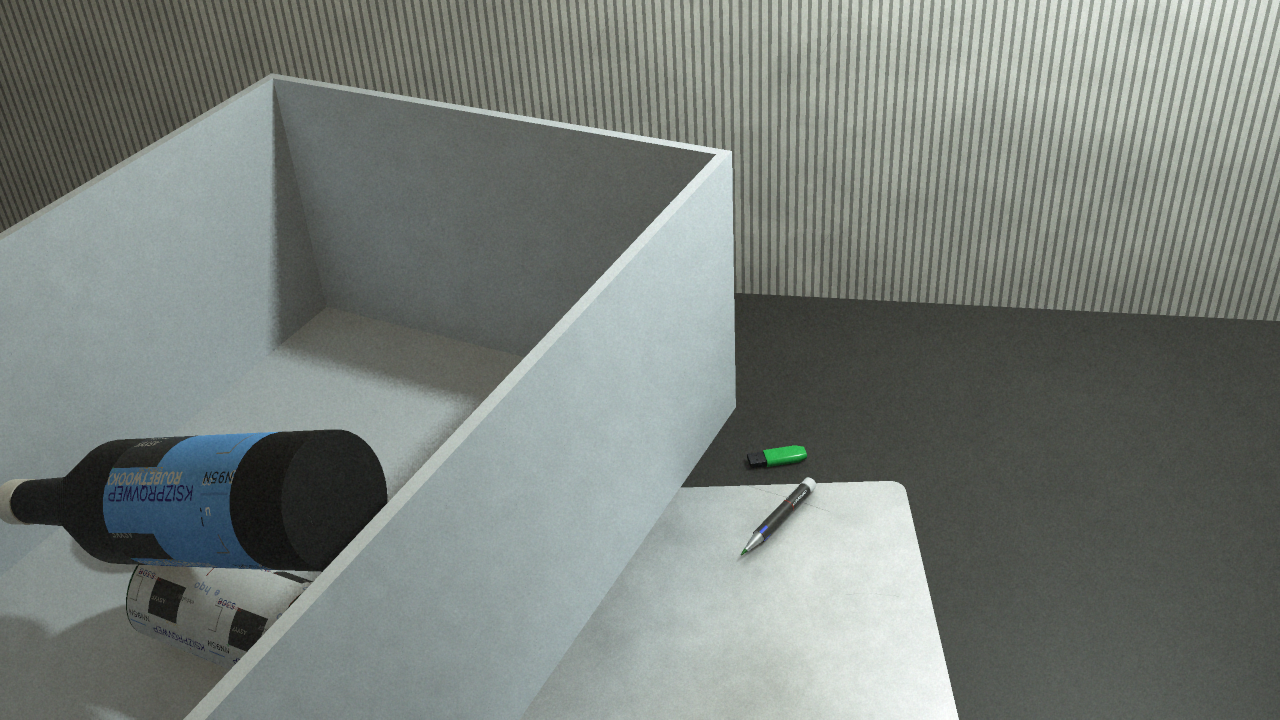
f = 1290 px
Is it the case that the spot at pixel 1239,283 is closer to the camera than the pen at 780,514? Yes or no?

no

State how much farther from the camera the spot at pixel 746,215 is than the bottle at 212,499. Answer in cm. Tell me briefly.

Around 50.2 cm, I think.

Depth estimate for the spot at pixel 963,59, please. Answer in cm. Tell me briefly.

That's 106.8 cm.

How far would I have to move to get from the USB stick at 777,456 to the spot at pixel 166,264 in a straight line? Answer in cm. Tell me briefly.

Approximately 47.7 cm.

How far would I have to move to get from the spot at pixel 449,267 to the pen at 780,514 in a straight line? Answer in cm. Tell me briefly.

Around 35.1 cm.

